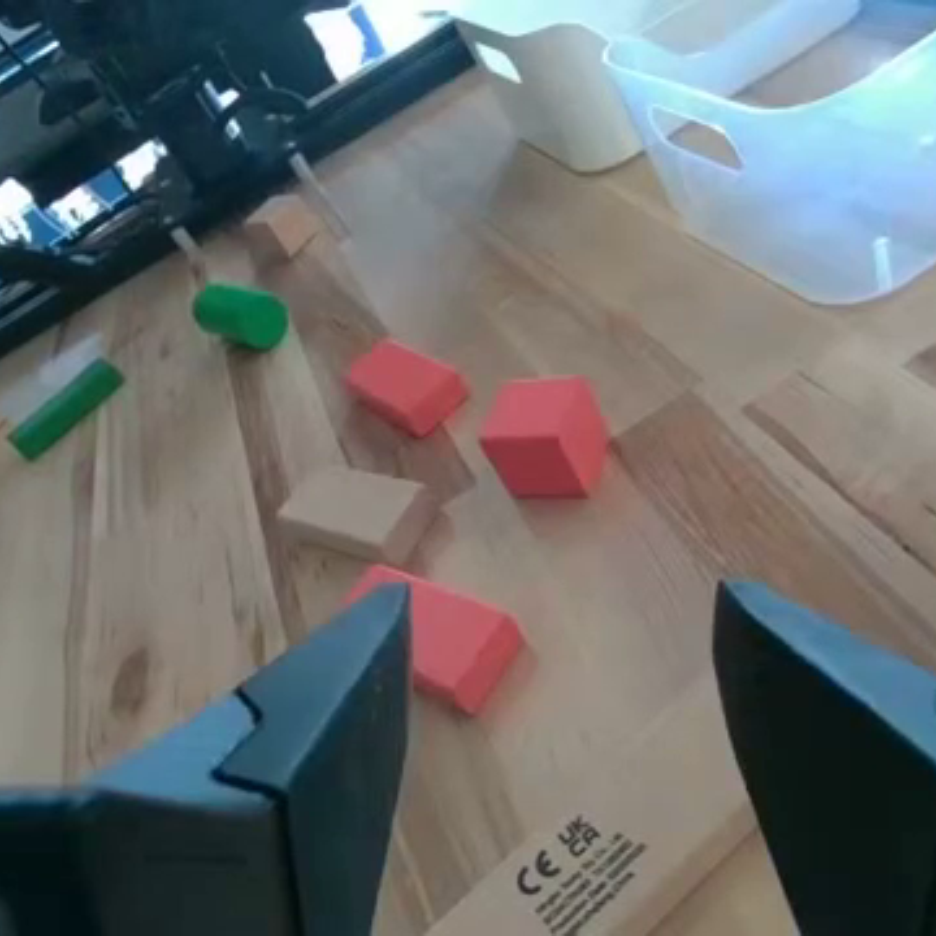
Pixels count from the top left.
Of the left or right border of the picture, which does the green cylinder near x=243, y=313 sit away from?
right
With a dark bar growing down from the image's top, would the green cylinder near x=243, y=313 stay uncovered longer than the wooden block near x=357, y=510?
no
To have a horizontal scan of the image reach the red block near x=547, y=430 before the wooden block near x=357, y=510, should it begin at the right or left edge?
right
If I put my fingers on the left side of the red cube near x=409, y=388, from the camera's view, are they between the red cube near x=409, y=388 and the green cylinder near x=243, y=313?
yes
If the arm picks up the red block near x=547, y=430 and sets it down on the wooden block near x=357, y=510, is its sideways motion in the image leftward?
yes
